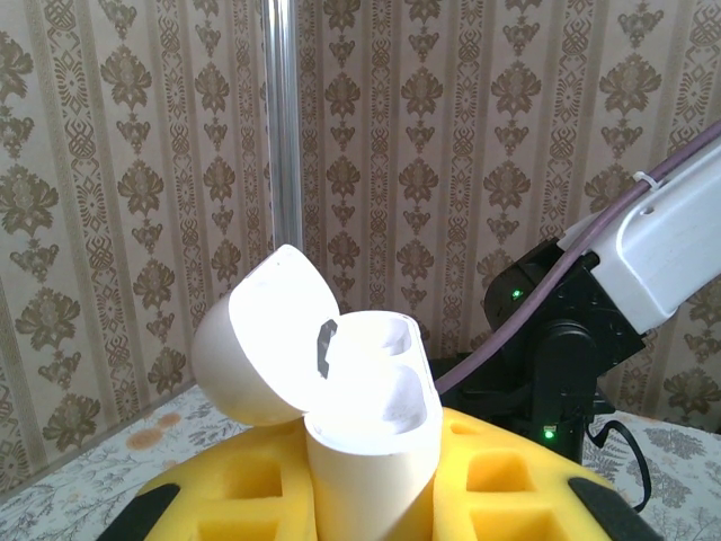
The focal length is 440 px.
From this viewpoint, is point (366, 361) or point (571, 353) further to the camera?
point (571, 353)

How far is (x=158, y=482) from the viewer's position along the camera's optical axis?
0.06m

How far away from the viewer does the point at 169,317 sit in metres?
0.65

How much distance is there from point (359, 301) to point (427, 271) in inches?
6.00

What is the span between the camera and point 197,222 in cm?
67.3

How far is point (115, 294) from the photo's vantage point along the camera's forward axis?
1.865 ft

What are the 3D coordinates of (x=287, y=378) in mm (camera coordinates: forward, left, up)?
(62, 11, -15)

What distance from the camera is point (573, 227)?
27.1 centimetres

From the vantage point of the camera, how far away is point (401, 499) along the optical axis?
0.06 m

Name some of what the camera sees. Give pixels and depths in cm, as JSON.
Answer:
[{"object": "charging case", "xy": [377, 395], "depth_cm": 7.1}]

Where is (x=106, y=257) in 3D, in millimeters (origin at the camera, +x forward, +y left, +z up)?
(551, 326, 17)

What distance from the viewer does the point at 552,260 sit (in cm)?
26.1

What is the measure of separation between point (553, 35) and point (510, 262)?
31.9 centimetres

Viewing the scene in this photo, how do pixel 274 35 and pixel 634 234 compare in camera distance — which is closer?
pixel 634 234

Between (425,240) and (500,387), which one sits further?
(425,240)

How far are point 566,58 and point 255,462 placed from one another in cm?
66.7

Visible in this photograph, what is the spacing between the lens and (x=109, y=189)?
21.36 inches

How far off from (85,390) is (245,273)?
0.31 meters
